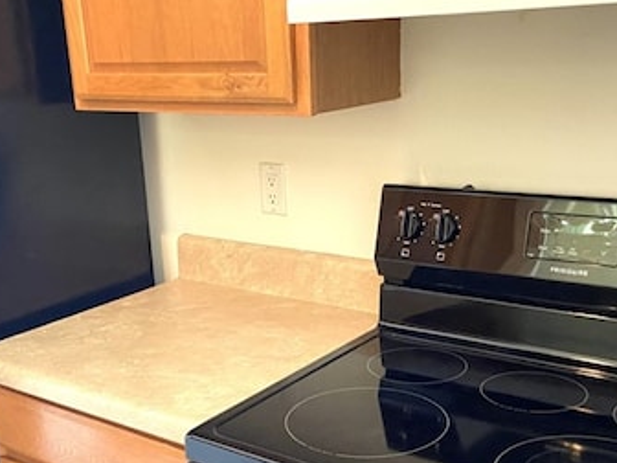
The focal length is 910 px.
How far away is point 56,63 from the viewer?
1.78 m

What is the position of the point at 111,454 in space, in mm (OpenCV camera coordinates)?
(-316, 358, 1430)

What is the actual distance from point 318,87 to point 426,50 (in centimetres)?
27

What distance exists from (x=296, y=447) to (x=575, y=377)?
0.48 m

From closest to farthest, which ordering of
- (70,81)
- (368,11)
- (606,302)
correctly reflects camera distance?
(368,11) < (606,302) < (70,81)

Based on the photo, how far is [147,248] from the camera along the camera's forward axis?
2.05 metres

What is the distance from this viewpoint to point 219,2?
1.45 m

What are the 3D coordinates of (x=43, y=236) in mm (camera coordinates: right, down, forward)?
(-527, 9, 1786)

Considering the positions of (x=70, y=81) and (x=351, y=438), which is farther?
(x=70, y=81)

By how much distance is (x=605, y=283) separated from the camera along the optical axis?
4.62ft

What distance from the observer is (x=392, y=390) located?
1.38m

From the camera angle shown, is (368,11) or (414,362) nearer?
(368,11)

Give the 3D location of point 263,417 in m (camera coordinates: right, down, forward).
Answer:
(-0.06, 0.27, 1.29)

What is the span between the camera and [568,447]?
1175 millimetres

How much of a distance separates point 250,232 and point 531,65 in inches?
27.2

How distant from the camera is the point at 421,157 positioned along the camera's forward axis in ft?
5.40

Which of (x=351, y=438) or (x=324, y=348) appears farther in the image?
(x=324, y=348)

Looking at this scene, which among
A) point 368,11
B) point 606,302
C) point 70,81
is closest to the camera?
point 368,11

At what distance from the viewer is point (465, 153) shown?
1.60m

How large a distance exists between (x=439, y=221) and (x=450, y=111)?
0.64 feet

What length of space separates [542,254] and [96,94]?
0.84 m

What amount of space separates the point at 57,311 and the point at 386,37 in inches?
33.5

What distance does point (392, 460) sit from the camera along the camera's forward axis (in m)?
1.16
